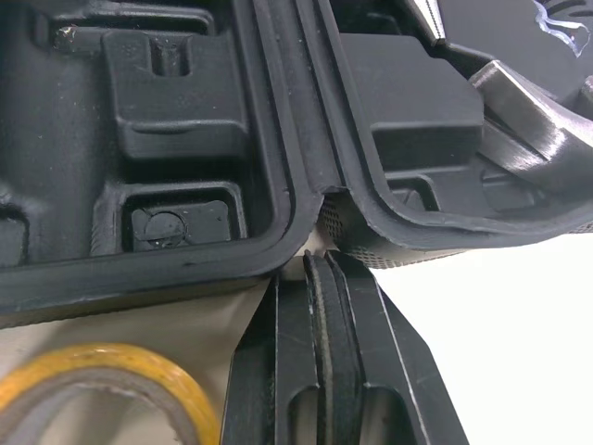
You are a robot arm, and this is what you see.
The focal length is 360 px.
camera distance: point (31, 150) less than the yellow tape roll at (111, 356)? no
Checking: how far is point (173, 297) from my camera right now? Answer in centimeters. approx. 7.4 centimeters
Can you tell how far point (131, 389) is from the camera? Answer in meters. approx. 0.065 meters
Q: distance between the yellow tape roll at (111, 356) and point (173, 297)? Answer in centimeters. approx. 1.6 centimeters
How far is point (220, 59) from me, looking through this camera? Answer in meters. approx. 0.092 meters
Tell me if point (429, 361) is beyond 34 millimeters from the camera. yes
